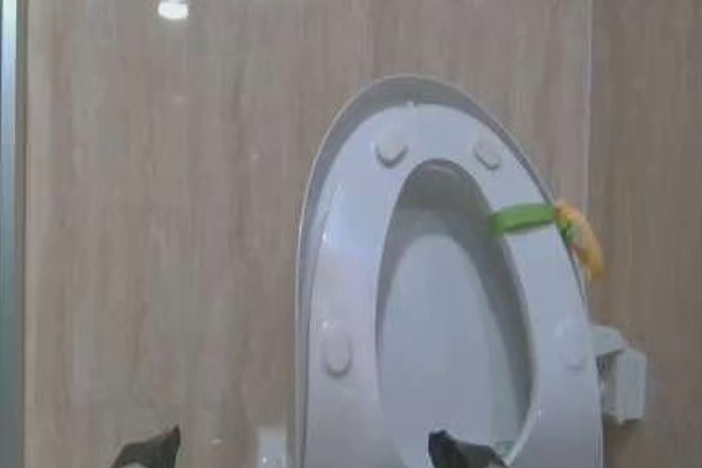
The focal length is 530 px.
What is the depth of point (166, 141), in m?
0.935
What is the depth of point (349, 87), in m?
0.995
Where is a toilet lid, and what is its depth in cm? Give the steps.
Pixel: (440, 323)
Endpoints: (298, 288), (580, 294)
Size in pixels = √((580 - 298)² + (294 - 288)²) = 282 px
True size ≈ 35.7 cm
Depth = focal length × true size / size in pixels = 530 × 35.7 / 282 = 67.1 cm
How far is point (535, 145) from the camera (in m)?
1.070
